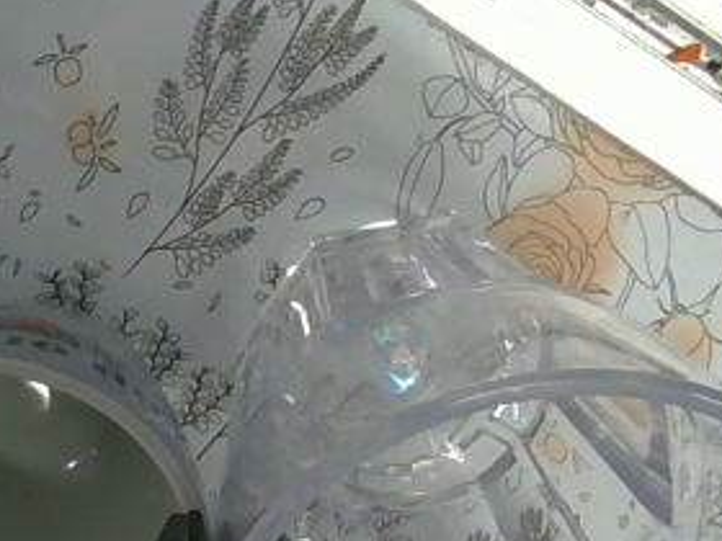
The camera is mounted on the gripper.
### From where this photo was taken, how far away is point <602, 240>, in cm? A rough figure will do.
23

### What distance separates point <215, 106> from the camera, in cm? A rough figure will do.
22

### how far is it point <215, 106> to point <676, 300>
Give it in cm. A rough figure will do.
11

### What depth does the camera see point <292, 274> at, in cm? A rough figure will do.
22

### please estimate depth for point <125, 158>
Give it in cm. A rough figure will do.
22

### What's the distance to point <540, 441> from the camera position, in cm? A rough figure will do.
23

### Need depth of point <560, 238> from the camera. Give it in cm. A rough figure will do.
23

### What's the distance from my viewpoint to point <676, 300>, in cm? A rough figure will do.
23

